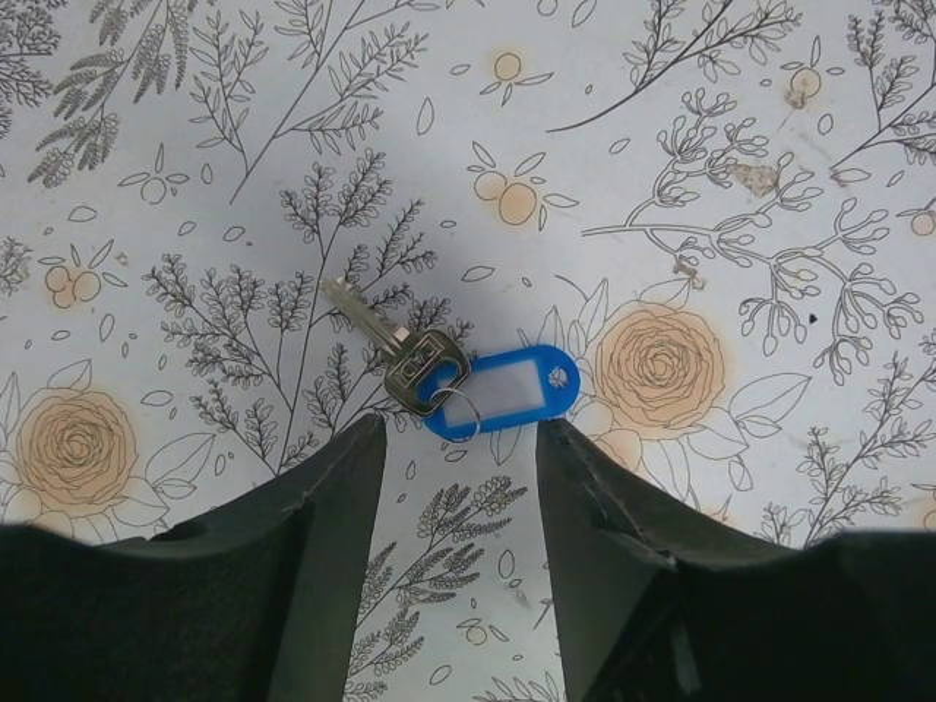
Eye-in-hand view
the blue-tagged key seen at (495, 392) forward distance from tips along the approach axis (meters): 0.021
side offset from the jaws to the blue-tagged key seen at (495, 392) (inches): 0.4 to the right
